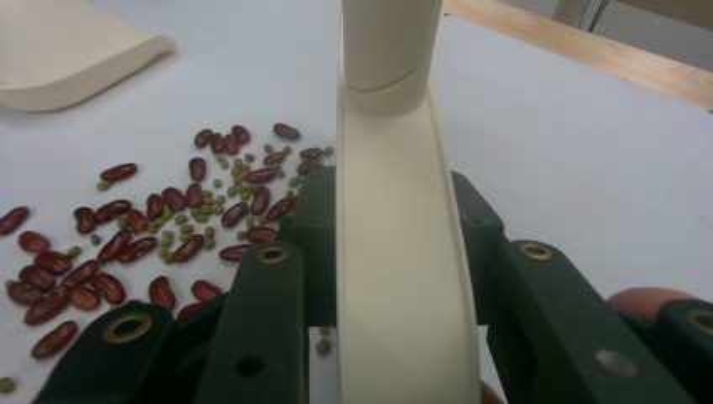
The point at column 658, row 44 vs the point at column 128, row 187, which is nearer the lens?
The point at column 128, row 187.
Tell which is farther away: the point at column 417, row 110 or the point at column 105, row 204.
The point at column 105, row 204.
Is the point at column 345, row 170 farther from the camera than the beans near column 174, row 199, or is it the other way around?
The beans near column 174, row 199.
Between the point at column 345, row 170 and the beans near column 174, row 199, what's the distance?
Roughly 12.8 centimetres.
Give me the range from the camera to the point at column 559, row 41.
Roughly 33.2 centimetres.
